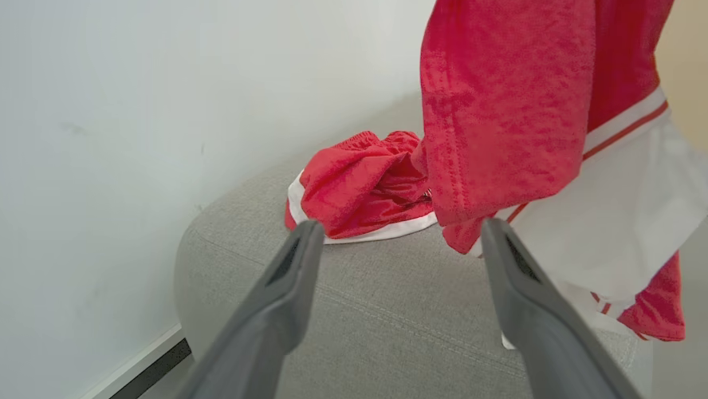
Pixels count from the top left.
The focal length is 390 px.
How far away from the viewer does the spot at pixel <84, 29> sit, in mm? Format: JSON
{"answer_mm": 484}

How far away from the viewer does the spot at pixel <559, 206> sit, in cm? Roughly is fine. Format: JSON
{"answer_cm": 21}

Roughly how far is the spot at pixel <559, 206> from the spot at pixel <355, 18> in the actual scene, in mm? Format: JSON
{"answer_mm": 800}

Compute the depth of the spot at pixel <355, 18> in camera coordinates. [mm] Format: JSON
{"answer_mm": 884}

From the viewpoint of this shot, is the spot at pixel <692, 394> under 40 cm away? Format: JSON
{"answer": false}

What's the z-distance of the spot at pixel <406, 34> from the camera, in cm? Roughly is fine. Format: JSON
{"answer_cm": 110}

